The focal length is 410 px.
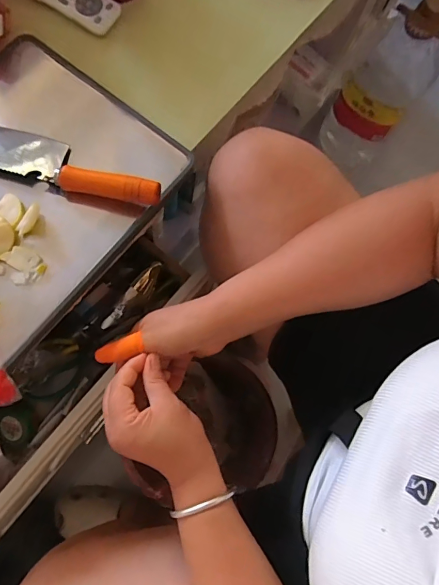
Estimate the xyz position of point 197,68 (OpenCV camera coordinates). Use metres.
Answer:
(-0.028, -0.242, 0.479)

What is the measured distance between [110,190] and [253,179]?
0.139 metres

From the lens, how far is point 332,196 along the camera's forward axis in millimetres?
422

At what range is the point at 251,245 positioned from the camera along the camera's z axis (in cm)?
44.0

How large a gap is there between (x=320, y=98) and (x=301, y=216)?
548 mm

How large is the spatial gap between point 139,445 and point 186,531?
0.284 ft

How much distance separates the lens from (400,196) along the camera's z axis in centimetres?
36.3

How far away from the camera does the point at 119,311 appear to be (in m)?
0.650

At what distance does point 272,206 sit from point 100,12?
293mm

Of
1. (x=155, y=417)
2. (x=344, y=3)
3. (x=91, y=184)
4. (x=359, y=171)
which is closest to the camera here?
(x=155, y=417)

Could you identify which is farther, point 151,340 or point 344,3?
point 344,3

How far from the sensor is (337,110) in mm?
966

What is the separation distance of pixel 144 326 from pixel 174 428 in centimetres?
10.0

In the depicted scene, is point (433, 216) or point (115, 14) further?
point (115, 14)

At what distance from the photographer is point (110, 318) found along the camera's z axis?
2.139ft

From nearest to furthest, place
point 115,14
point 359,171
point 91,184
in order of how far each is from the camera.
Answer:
1. point 91,184
2. point 115,14
3. point 359,171

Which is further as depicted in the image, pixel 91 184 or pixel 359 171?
pixel 359 171

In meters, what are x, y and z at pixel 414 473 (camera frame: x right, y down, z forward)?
(0.126, 0.121, 0.277)

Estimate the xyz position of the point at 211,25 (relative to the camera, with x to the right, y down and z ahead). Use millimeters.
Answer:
(-13, -295, 496)

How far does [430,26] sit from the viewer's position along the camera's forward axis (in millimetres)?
760

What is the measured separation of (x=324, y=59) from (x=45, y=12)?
2.091 ft

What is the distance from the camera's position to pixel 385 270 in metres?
0.366

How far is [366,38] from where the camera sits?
93.4 centimetres
